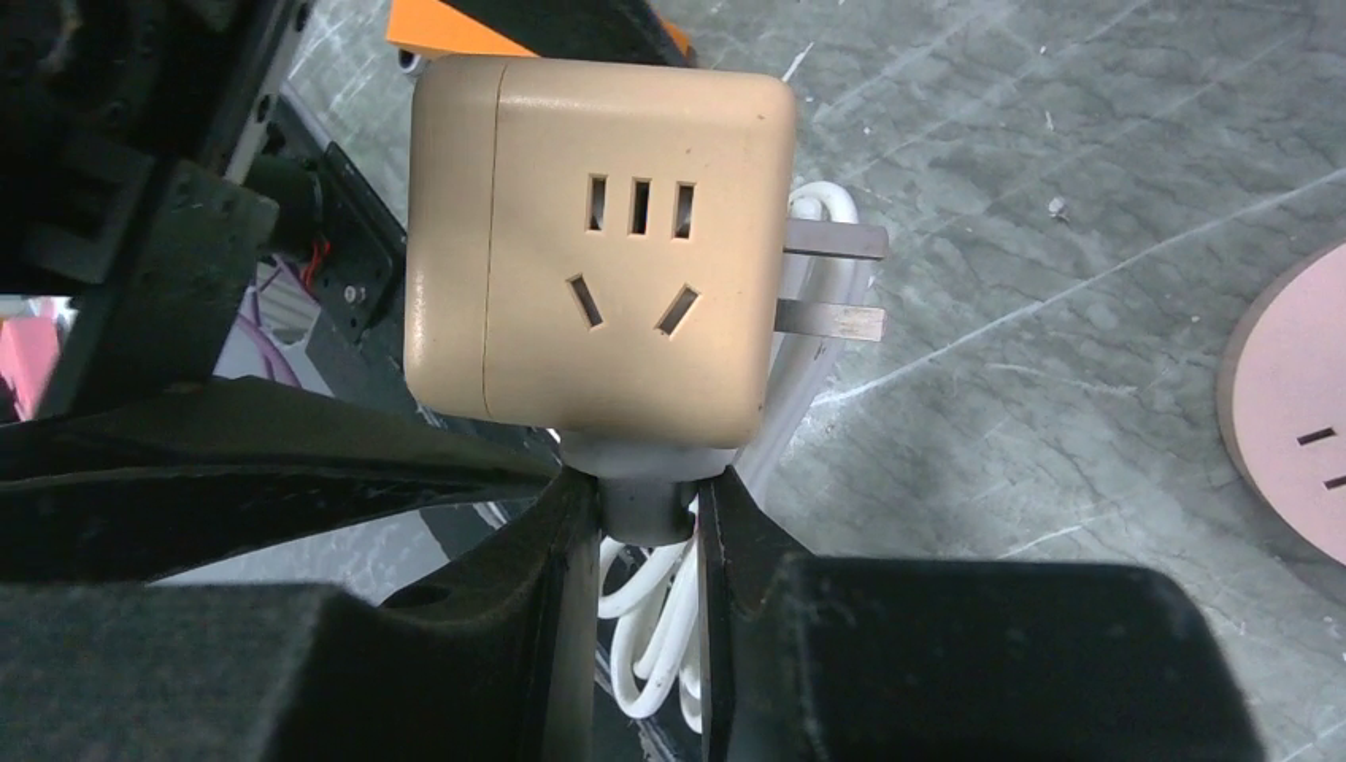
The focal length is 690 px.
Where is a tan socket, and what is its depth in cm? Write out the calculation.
Location: (596, 226)
Opposite edges: (408, 237), (780, 264)
Apparent span = √((780 - 408)² + (264 - 237)²) = 373 px
Real span ≈ 5.6 cm
Depth = focal length × real span / apparent span = 690 × 5.6 / 373 = 10.4 cm
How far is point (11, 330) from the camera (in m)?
0.47
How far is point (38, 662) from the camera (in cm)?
3.1
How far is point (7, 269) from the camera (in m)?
0.10
